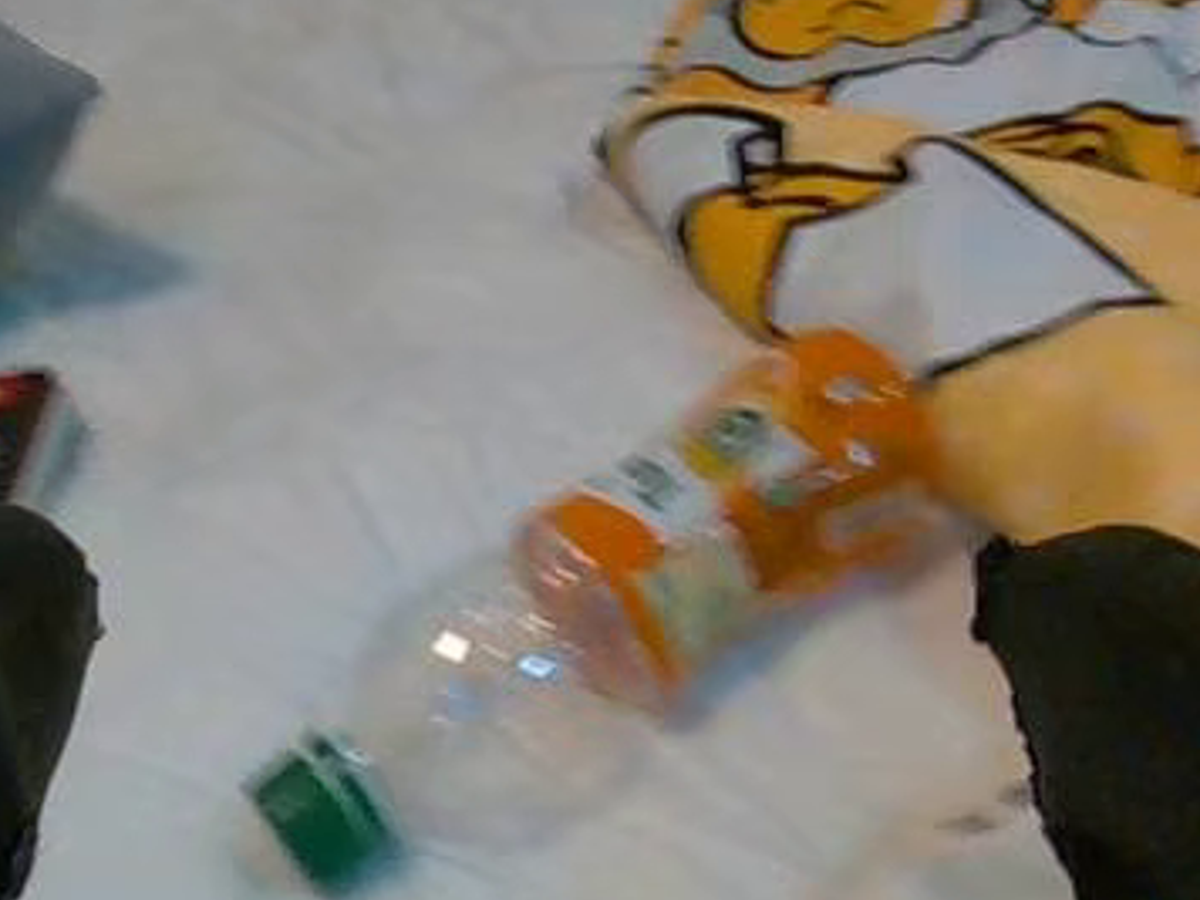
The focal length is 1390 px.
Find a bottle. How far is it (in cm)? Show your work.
Pixel: (510, 689)
Edges: (291, 855), (918, 404)
Span in pixels = √((918 − 291)² + (855 − 404)²) = 772 px
Physical span ≈ 17.1 cm
Depth = focal length × physical span ÷ span in pixels = 1390 × 17.1 ÷ 772 = 30.8 cm
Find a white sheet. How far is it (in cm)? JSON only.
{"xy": [332, 308], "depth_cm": 50.9}
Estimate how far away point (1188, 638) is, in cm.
8.1
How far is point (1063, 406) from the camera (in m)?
0.29
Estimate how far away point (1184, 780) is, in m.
0.08
